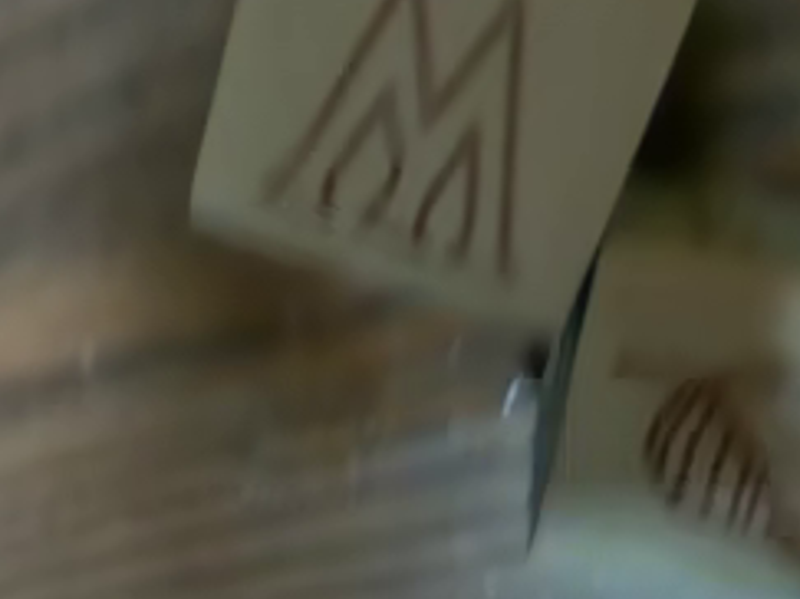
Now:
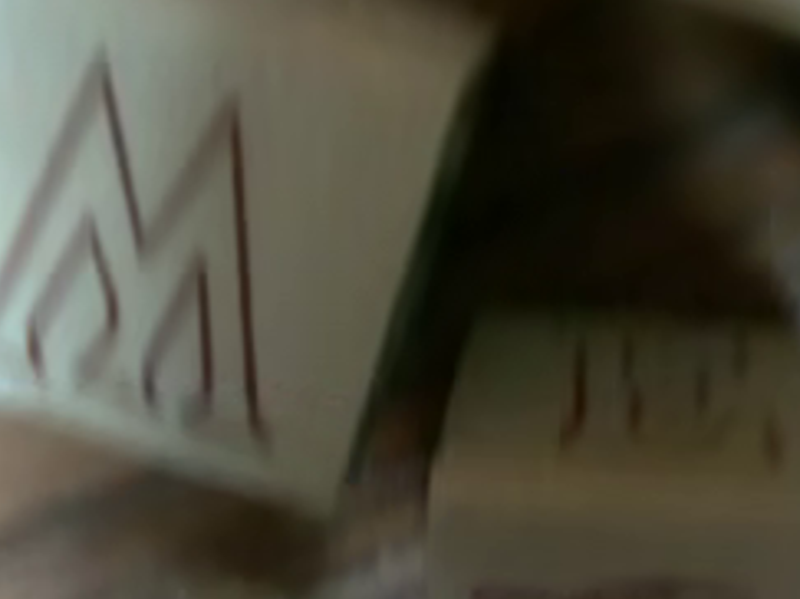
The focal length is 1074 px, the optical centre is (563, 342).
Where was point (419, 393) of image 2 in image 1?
hidden
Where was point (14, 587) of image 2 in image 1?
[117, 408]
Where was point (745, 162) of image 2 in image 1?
out of view
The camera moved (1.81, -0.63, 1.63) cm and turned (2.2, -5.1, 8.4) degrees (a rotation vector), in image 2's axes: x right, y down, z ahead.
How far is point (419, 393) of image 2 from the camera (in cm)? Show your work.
In image 1: hidden, so can't triangulate
Depth by eye ≈ 9.9 cm
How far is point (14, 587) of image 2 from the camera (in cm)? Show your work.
In image 1: (117, 408)
Lens distortion: small
Without the rotation = (117, 408) rotated by (-2.2, 5.1, -8.4) degrees = (240, 503)
Shift in x = 240 - 14 = 226 px
Pixels from centre = 240 - 563 = -323 px
Depth = (focal length · move right - pixels from centre · move ahead) / shift = (1074 · 1.81 - (-323) · 1.63) / 226 = (1943.94 - (-526.49)) / 226 = 2470.43 / 226 = 10.9 cm
